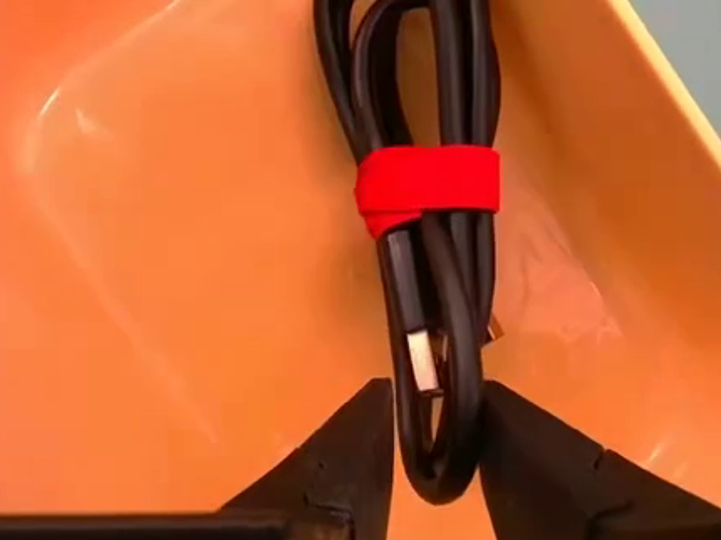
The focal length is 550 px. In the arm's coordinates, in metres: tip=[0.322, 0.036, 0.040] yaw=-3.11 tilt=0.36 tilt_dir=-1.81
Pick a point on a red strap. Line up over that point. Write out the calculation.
Red strap: pixel (413, 178)
Spot straight below the gripper: (437, 402)
Error right in the image ≈ -0.006 m
Error up in the image ≈ 0.043 m
Image right, in the arm's axes = (cos(yaw), sin(yaw)) = (cos(-3.11), sin(-3.11)) = (-1.000, -0.032)
Image up, in the arm's axes = (-sin(yaw), cos(yaw)) = (0.032, -1.000)
Move = error right * image right + error up * image up = -0.006 * (-1.000, -0.032) + 0.043 * (0.032, -1.000) = (0.007, -0.043) m
Goal = tip + move = (0.322, 0.036) + (0.007, -0.043) = (0.329, -0.007) m
Length of the move = sqrt(0.007^2 + (-0.043)^2) = 0.044 m
Lined up before moving (within 0.02 m)? 0.044 >= 0.02, so no
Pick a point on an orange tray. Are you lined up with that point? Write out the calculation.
Orange tray: pixel (116, 327)
Spot straight below the gripper: (437, 402)
Error right in the image ≈ -0.077 m
Error up in the image ≈ 0.014 m
Image right, in the arm's axes = (cos(yaw), sin(yaw)) = (cos(-3.11), sin(-3.11)) = (-1.000, -0.032)
Image up, in the arm's axes = (-sin(yaw), cos(yaw)) = (0.032, -1.000)
Move = error right * image right + error up * image up = -0.077 * (-1.000, -0.032) + 0.014 * (0.032, -1.000) = (0.077, -0.012) m
Goal = tip + move = (0.322, 0.036) + (0.077, -0.012) = (0.399, 0.024) m
Length of the move = sqrt(0.077^2 + (-0.012)^2) = 0.078 m
Lined up (within 0.02 m)? 0.078 >= 0.02, so no
